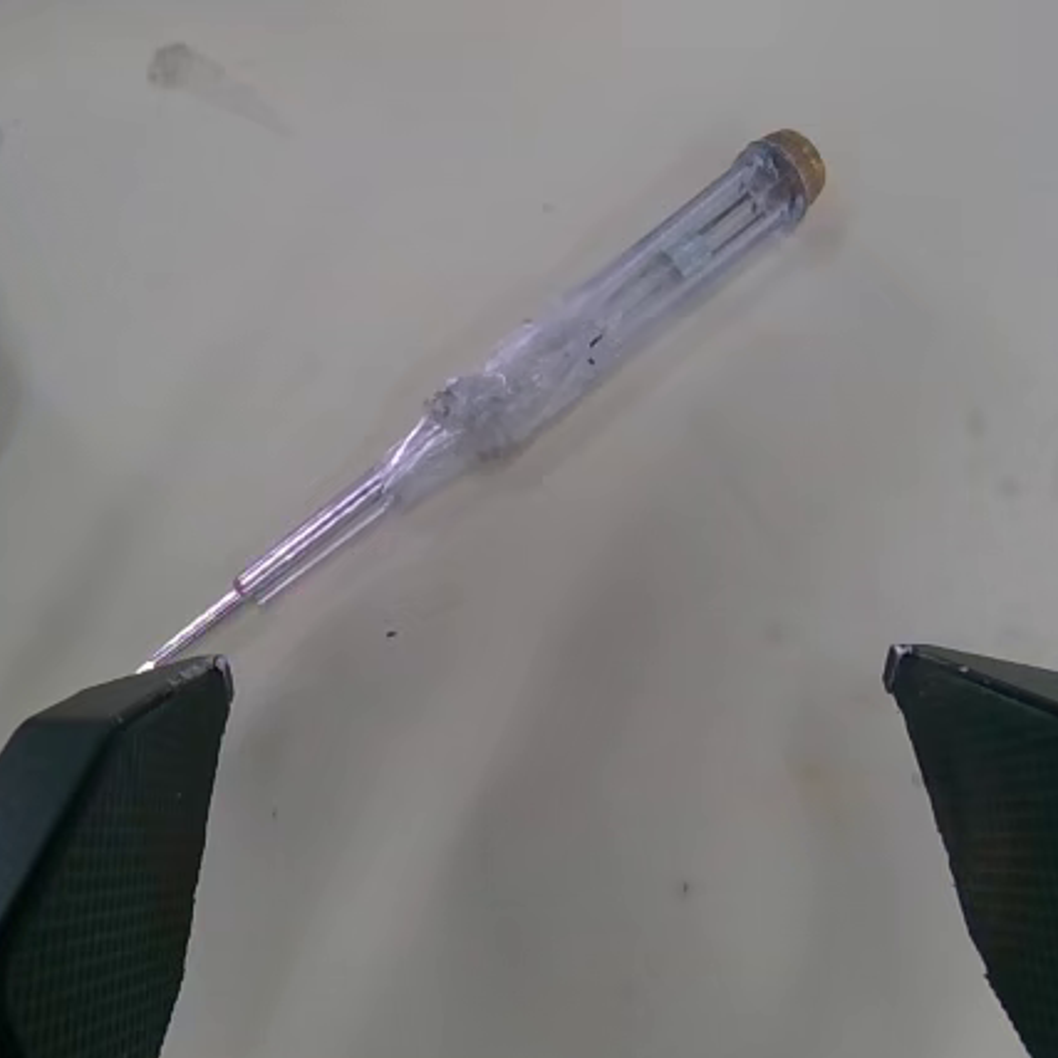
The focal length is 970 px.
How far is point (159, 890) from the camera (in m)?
0.08
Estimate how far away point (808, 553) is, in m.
0.14
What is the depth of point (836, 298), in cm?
15.2
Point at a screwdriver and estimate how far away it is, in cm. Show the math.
Pixel: (481, 419)
Endpoints: (454, 380), (512, 454)
Span in the image = √((512 − 454)² + (454 − 380)²) = 94 px
Actual span ≈ 1.4 cm
Distance = focal length × actual span ÷ span in the image = 970 × 1.4 ÷ 94 = 14.4 cm
